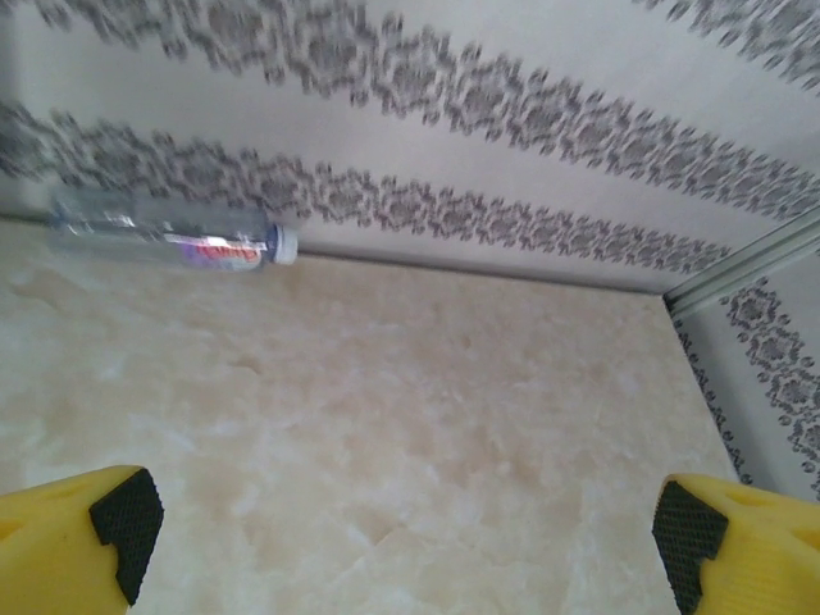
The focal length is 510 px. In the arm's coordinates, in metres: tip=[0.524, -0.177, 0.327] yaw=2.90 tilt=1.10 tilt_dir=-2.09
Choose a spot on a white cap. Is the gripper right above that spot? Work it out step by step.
White cap: at (286, 237)
Where the gripper would land: (182, 591)
Offset right in the image ≈ 0.019 m
Offset up in the image ≈ 0.265 m
Image right, in the arm's axes = (cos(yaw), sin(yaw)) = (cos(2.90), sin(2.90)) = (-0.971, 0.239)
Image up, in the arm's axes = (-sin(yaw), cos(yaw)) = (-0.239, -0.971)
Move = offset right * image right + offset up * image up = 0.019 * (-0.971, 0.239) + 0.265 * (-0.239, -0.971) = (-0.082, -0.253) m
New position = tip + move = (0.524, -0.177) + (-0.082, -0.253) = (0.442, -0.430) m
Length of the move = sqrt((-0.082)^2 + (-0.253)^2) = 0.266 m
Lined up (within 0.02 m)? 0.266 >= 0.02, so no
